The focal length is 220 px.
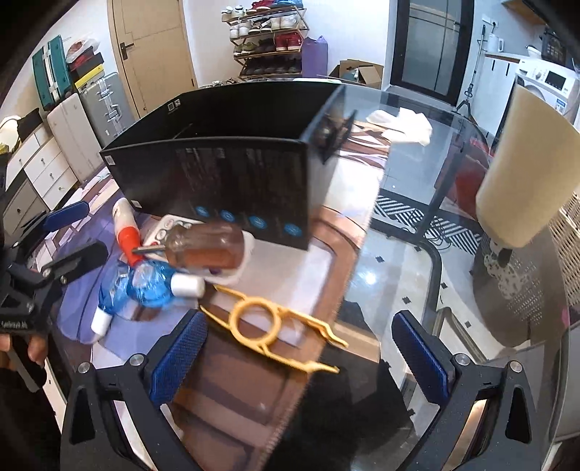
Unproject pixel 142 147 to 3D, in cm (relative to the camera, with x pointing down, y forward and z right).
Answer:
(-6.3, 9.9, -9.6)

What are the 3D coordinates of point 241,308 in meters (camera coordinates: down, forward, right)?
(0.032, 0.117, -0.032)

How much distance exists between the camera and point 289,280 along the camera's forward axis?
12.8 centimetres

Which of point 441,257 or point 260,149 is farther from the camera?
point 441,257

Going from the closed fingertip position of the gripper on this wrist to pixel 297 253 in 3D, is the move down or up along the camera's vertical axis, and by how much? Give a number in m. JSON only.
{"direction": "up", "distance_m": 0.035}

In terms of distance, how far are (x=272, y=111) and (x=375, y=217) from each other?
2.052 ft

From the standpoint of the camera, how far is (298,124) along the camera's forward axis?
0.181 metres

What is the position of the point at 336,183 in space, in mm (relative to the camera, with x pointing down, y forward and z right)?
(-56, 177, 30)

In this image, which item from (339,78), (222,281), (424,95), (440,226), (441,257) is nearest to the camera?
(222,281)

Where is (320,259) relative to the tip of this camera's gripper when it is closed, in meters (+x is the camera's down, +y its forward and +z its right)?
(-0.031, 0.006, 0.011)

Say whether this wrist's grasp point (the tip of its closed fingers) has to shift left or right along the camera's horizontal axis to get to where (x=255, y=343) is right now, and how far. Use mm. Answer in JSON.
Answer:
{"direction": "left", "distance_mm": 24}

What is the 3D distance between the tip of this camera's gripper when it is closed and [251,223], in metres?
0.061

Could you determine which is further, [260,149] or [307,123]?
[307,123]

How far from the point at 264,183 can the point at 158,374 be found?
0.306 feet

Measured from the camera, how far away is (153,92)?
152.1 centimetres

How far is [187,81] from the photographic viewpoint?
1806 millimetres

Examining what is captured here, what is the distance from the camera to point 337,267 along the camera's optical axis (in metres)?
0.132

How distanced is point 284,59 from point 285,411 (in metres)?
2.169

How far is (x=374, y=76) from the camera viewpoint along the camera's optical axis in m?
1.216

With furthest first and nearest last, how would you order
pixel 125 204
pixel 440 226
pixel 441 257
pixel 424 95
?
pixel 424 95 > pixel 440 226 > pixel 441 257 > pixel 125 204

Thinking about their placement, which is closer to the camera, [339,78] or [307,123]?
[307,123]

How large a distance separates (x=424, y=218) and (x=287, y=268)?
61.7 centimetres

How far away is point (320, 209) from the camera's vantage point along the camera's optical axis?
0.151 meters

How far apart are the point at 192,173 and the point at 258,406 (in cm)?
12.8

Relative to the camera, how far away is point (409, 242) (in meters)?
0.668

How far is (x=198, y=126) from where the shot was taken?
0.674 feet

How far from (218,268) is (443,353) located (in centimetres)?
11.1
